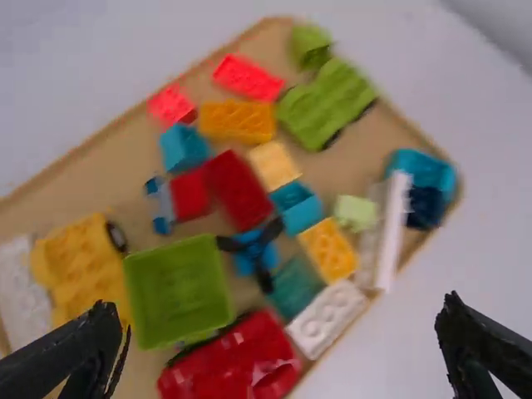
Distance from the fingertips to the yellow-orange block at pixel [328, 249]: 0.175 m.
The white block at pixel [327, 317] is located 0.177 m from the end effector's fingertips.
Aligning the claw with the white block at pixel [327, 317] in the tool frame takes 0.042 m to the right and 0.122 m down.
